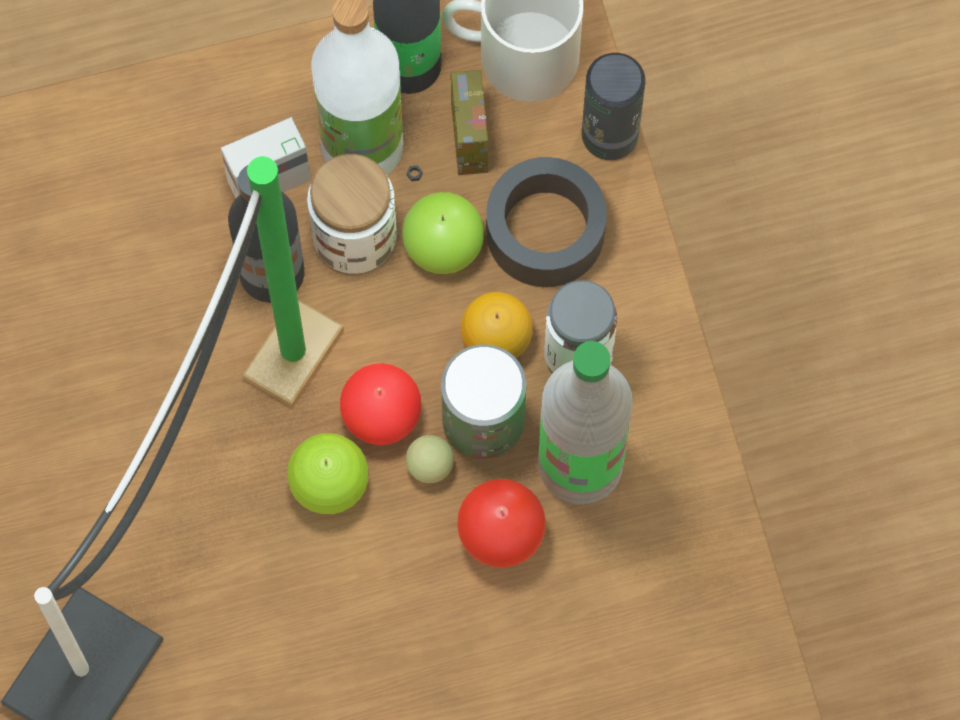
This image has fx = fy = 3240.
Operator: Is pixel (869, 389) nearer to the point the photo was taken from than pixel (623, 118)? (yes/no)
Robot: no
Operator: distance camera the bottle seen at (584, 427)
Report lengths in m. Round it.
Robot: 2.7 m
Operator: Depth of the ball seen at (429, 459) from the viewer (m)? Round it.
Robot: 2.9 m
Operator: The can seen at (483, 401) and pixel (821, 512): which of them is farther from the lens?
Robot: pixel (821, 512)
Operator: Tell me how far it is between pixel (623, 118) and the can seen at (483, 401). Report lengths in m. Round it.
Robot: 0.3 m
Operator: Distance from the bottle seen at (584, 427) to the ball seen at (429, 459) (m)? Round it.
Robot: 0.2 m
